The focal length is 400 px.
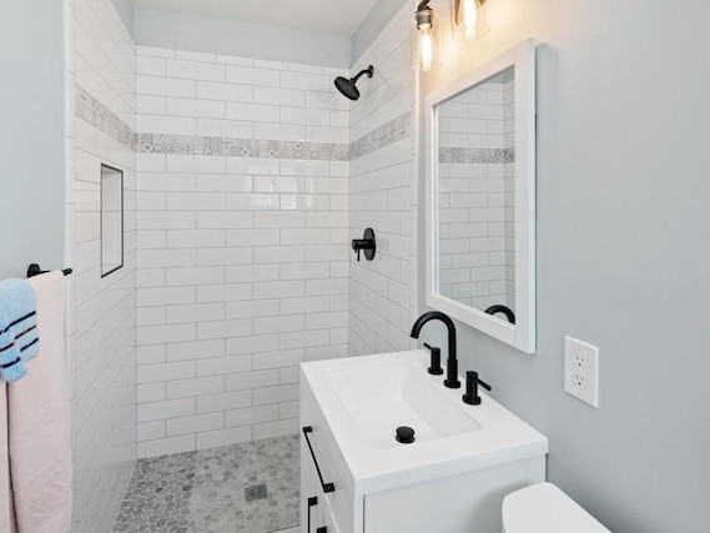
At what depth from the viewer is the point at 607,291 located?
0.88 metres

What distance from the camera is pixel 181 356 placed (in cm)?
242

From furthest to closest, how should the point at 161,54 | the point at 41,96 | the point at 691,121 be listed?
the point at 161,54, the point at 41,96, the point at 691,121

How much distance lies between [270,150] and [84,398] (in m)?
1.66

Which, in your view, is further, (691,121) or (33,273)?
(33,273)

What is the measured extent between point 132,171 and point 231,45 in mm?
964

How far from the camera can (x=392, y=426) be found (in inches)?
53.1

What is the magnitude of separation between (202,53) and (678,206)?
8.14 ft

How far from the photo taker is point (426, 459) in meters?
0.94

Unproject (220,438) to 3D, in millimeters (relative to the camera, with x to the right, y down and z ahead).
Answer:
(-846, 1081, 2510)

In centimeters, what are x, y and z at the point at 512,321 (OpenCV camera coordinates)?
(46, 16, 117)

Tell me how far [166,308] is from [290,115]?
141cm

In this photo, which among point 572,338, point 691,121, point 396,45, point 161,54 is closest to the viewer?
point 691,121

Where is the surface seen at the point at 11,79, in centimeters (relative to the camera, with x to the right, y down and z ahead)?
(-89, -48, 103)

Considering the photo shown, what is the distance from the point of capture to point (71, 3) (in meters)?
1.35

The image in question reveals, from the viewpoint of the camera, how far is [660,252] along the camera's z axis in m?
0.77

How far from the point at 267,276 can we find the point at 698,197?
2195mm

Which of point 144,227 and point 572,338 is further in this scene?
point 144,227

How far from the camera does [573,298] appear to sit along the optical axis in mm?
971

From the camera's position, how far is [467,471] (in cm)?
96

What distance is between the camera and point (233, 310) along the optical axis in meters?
2.51

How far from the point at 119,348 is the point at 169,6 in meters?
1.89

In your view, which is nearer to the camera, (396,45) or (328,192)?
(396,45)
